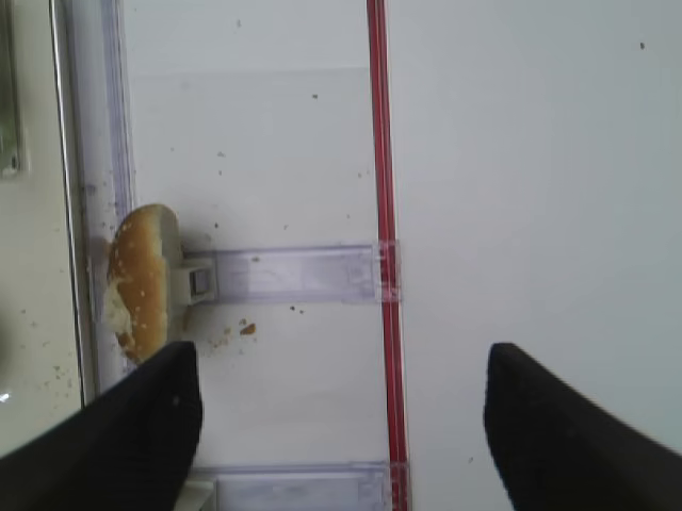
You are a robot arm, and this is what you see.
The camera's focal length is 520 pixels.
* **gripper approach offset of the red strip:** 232 millimetres
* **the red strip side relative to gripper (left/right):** Right
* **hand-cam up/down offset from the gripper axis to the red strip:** Up by 54 millimetres
